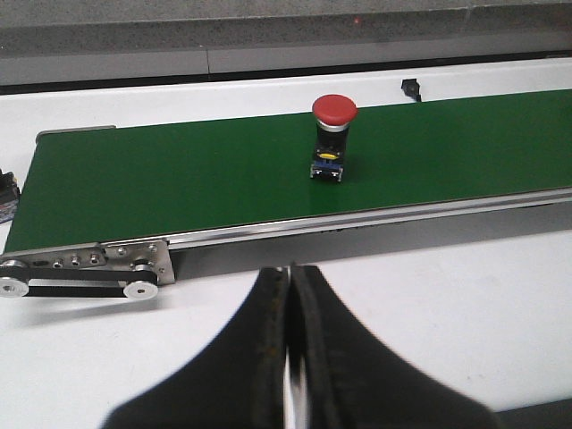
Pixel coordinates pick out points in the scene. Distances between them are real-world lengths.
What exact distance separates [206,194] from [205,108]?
9.16 inches

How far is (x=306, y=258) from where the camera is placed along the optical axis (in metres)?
0.435

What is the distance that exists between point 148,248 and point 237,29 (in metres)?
0.346

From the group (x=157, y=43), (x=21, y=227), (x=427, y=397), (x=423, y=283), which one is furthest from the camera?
(x=157, y=43)

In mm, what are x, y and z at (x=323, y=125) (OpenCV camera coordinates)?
(30, -56, 355)

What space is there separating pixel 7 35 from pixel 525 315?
65.6 centimetres

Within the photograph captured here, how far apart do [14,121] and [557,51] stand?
80.6 centimetres

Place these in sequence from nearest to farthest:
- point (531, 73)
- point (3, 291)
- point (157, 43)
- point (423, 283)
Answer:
point (3, 291) < point (423, 283) < point (157, 43) < point (531, 73)

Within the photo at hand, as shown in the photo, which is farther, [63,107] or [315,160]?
[63,107]

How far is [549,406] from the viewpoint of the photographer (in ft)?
1.135

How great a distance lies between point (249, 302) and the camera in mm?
96

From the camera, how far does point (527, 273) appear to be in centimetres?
42.8

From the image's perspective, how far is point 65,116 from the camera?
1.890ft

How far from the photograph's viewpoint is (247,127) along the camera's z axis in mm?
464

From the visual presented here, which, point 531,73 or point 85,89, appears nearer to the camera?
point 85,89

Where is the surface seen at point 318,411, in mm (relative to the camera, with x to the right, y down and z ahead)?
(5, 32, 66)

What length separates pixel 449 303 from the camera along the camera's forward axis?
40.3 cm

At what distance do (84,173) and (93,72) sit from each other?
0.255 metres

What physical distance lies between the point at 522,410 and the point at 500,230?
0.183 meters

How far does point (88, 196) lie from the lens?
395 millimetres

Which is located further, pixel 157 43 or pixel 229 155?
pixel 157 43

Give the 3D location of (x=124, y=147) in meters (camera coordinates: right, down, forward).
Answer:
(-0.161, -0.047, 0.438)

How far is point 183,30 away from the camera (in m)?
0.575
